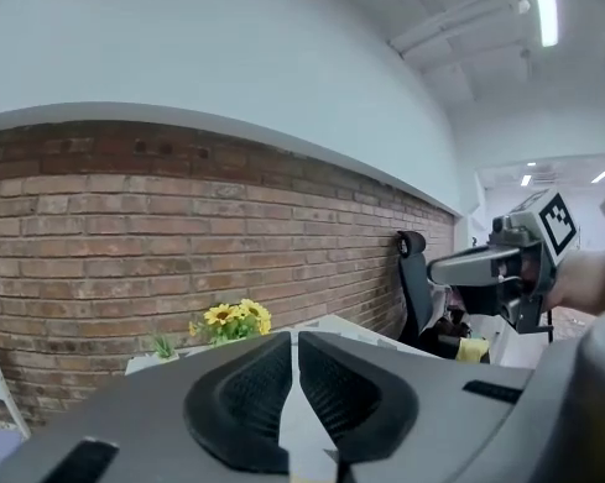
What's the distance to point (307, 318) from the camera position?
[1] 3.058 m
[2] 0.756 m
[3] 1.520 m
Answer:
[2]
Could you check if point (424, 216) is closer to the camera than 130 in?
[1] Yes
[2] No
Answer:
[1]
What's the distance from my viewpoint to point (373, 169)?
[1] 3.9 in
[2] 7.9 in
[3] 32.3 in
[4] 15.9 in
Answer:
[3]
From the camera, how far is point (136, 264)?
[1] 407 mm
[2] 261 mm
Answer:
[1]
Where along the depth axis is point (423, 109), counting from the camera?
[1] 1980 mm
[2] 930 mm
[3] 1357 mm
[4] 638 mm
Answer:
[3]
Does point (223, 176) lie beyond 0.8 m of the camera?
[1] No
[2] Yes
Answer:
[1]
